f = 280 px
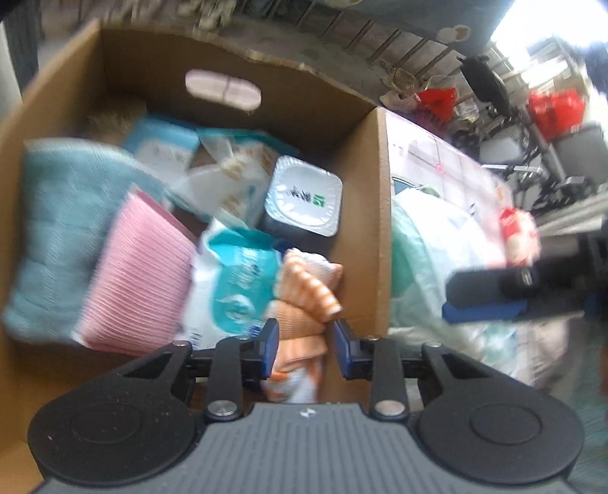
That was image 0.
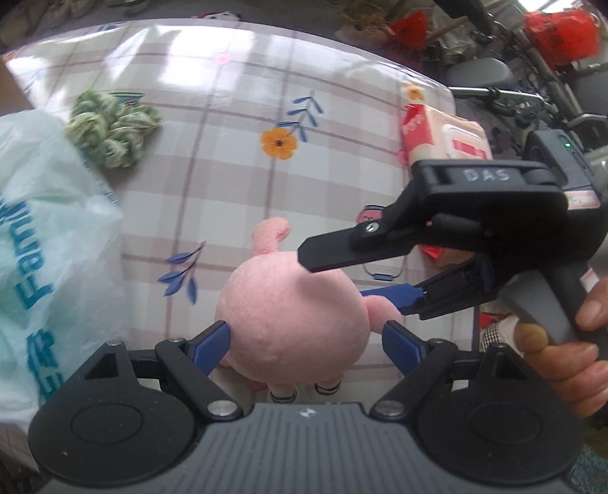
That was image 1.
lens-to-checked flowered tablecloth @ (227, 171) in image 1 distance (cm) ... 23
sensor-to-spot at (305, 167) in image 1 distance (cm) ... 26
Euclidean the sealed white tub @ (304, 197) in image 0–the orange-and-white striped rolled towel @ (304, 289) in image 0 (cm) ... 8
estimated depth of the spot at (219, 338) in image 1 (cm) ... 12
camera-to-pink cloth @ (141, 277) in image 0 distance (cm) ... 16
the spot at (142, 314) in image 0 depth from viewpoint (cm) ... 16
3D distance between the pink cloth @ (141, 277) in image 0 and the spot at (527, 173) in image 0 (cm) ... 127
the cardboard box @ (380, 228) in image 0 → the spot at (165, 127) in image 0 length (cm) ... 22
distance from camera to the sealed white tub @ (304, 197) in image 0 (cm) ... 23
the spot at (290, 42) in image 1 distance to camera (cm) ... 27
